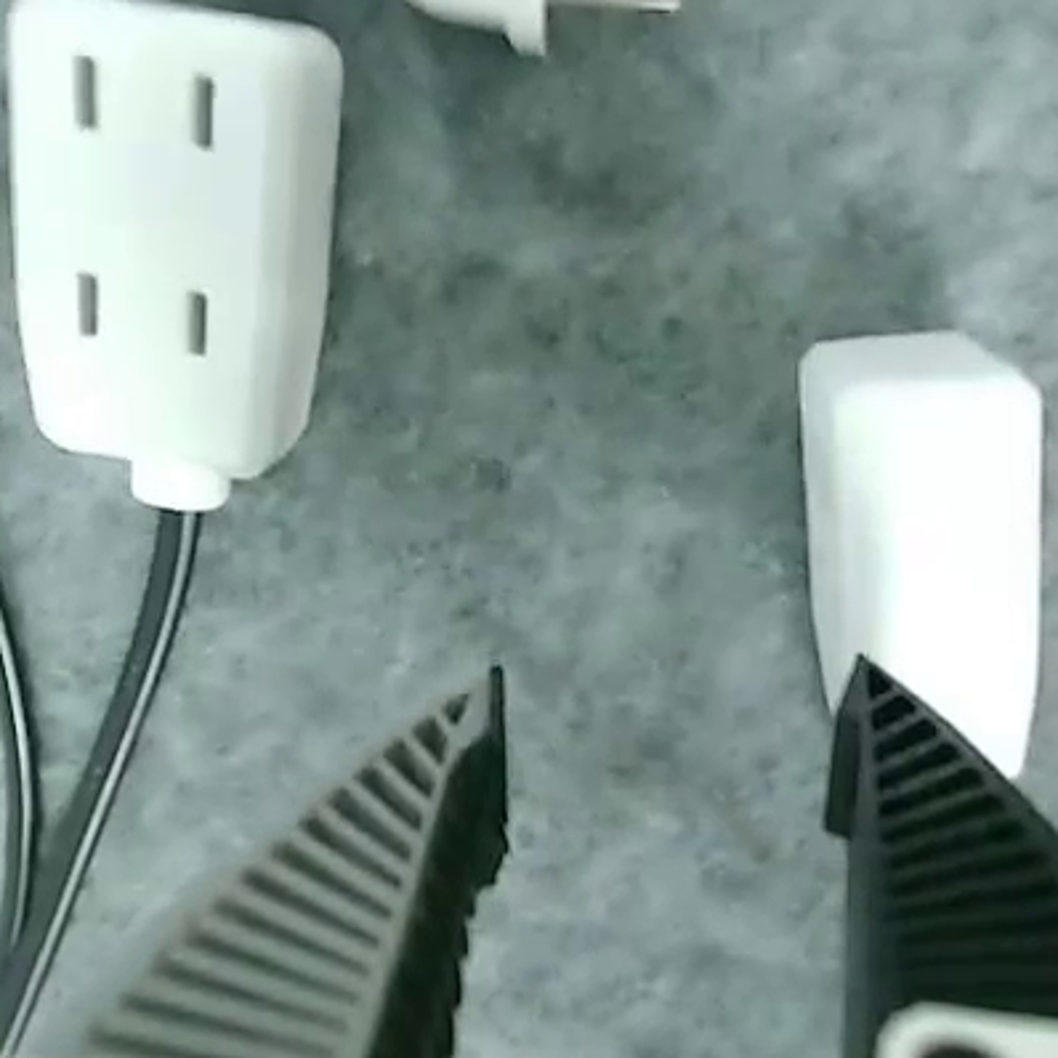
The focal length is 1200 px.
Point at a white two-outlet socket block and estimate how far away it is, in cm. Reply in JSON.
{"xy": [174, 126], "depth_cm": 11.8}
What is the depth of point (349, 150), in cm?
12.8
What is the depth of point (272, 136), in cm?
11.9
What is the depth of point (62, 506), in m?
0.140
